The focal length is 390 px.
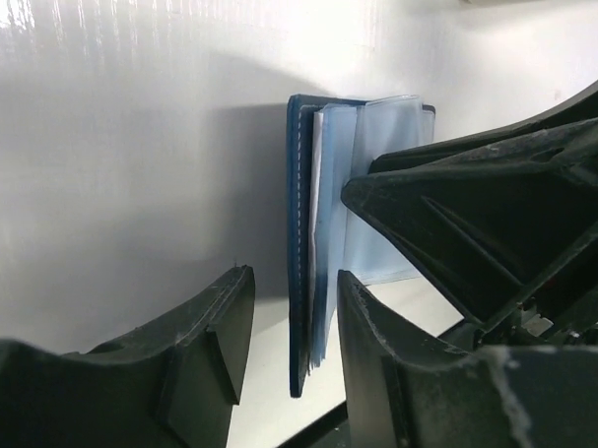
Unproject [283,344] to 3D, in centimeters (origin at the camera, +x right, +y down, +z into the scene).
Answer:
(-0.8, 6.4, 20.3)

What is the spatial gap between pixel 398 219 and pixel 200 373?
10.9cm

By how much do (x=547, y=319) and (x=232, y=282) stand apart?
4.68 inches

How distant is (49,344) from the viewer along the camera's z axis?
0.126 m

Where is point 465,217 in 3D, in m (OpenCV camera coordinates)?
(0.063, -0.003, 0.145)

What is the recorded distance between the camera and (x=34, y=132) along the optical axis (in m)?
0.109

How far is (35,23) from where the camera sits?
0.103 metres

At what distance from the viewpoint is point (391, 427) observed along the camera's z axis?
0.196 feet

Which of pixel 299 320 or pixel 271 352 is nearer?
pixel 299 320

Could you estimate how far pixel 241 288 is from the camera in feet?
0.395

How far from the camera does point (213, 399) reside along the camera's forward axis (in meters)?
0.086

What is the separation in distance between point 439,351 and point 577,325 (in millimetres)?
101

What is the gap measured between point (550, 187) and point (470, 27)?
0.162m

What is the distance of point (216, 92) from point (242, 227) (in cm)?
5.6

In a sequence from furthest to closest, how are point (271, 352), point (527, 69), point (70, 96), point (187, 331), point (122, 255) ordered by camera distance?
point (527, 69)
point (271, 352)
point (122, 255)
point (70, 96)
point (187, 331)

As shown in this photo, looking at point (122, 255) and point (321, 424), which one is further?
point (321, 424)

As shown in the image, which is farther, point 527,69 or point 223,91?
point 527,69

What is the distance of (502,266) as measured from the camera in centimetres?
13.9

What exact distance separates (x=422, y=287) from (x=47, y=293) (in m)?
0.244

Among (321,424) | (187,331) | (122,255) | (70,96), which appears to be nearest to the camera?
(187,331)

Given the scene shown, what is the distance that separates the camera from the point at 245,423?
0.658ft

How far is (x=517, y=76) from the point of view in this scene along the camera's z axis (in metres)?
0.305

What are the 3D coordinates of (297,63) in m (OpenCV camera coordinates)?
(-0.001, -0.067, 0.161)
